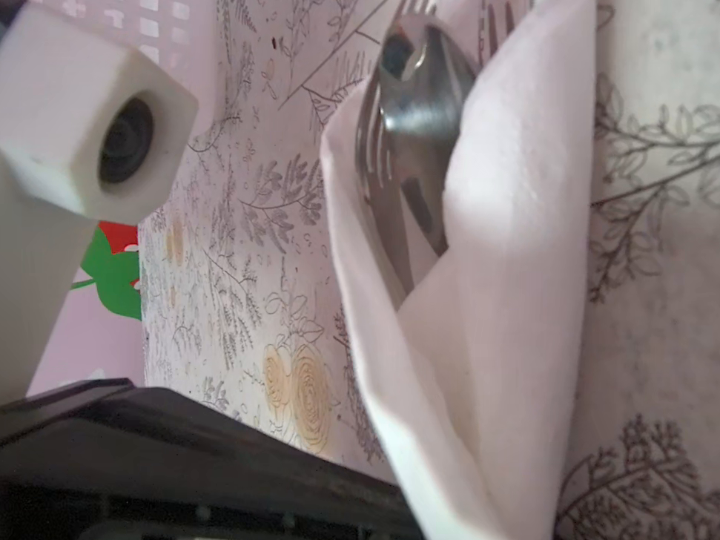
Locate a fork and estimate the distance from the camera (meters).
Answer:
(372, 162), 0.105 meters

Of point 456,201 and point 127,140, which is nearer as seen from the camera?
point 456,201

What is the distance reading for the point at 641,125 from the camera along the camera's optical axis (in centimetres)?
7.0

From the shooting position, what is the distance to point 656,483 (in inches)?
2.73

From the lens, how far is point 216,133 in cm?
30.0

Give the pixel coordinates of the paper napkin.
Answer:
(500, 323)

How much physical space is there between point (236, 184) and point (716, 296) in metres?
0.24

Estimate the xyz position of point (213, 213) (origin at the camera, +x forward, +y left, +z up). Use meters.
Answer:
(0.312, 0.080, 0.030)

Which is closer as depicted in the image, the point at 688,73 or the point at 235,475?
the point at 688,73

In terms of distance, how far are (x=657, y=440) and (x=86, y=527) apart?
94 millimetres

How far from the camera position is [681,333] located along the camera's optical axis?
0.213 ft

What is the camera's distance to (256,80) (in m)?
0.24

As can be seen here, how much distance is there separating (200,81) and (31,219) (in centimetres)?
17.2

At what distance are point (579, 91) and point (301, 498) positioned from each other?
0.281 feet

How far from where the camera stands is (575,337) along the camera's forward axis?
78mm

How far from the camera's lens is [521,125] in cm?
7.6

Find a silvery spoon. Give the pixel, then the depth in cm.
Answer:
(418, 93), 9.4 cm

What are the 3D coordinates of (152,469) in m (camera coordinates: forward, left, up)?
(0.098, 0.036, -0.033)

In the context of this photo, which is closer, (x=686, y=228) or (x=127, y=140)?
(x=686, y=228)

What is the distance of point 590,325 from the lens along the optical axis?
0.08 metres
